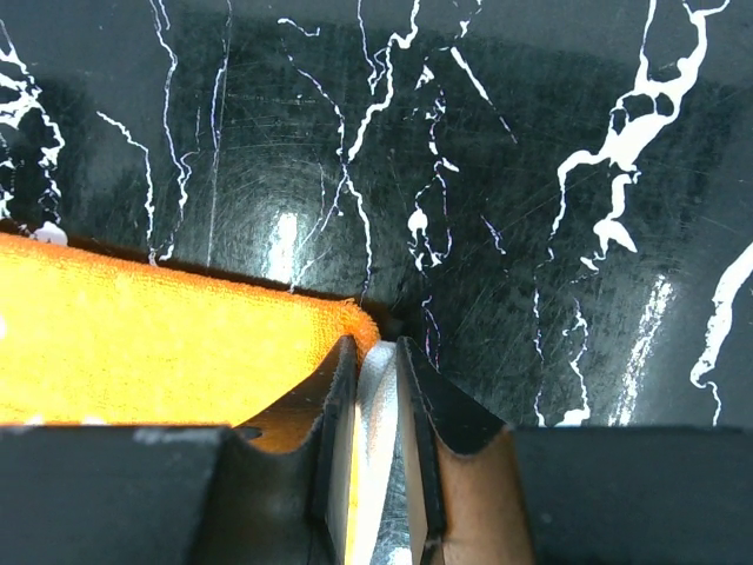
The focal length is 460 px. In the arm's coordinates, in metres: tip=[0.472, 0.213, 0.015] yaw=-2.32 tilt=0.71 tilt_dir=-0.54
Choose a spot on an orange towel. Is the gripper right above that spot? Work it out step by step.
Orange towel: pixel (111, 340)
Going straight down, the gripper lands at: (375, 347)
Offset right in the image ~ -0.091 m
Offset up in the image ~ 0.000 m
Image right, in the arm's axes = (cos(yaw), sin(yaw)) = (cos(-2.32), sin(-2.32)) = (-0.681, -0.732)
Image up, in the arm's axes = (-sin(yaw), cos(yaw)) = (0.732, -0.681)
Move = offset right * image right + offset up * image up = -0.091 * (-0.681, -0.732) + 0.000 * (0.732, -0.681) = (0.062, 0.067) m
Goal = tip + move = (0.472, 0.213) + (0.062, 0.067) = (0.534, 0.280) m
Distance to move = sqrt(0.062**2 + 0.067**2) = 0.091 m
Lined up (within 0.02 m)? 0.091 >= 0.02, so no
